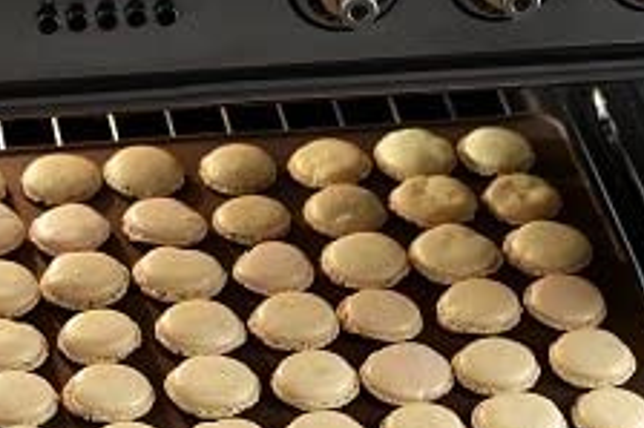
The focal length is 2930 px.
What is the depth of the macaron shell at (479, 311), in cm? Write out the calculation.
Opposite edges: (435, 309), (522, 309)
Physical size ~ 6.9 cm
Size in the image = 522 - 435 = 87 px
Depth = focal length * physical size / size in the image = 2930 * 6.9 / 87 = 232.4 cm
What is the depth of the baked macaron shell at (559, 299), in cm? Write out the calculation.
Opposite edges: (523, 302), (605, 302)
Physical size ~ 6.5 cm
Size in the image = 605 - 523 = 82 px
Depth = focal length * physical size / size in the image = 2930 * 6.5 / 82 = 232.3 cm
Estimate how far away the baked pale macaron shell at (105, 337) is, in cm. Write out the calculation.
Opposite edges: (56, 341), (142, 332)
Physical size ~ 6.7 cm
Size in the image = sqrt((142 - 56)**2 + (341 - 332)**2) = 86 px
Depth = focal length * physical size / size in the image = 2930 * 6.7 / 86 = 228.3 cm
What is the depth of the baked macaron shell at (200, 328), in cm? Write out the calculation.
Opposite edges: (154, 331), (244, 325)
Physical size ~ 7.1 cm
Size in the image = sqrt((244 - 154)**2 + (331 - 325)**2) = 90 px
Depth = focal length * physical size / size in the image = 2930 * 7.1 / 90 = 231.1 cm
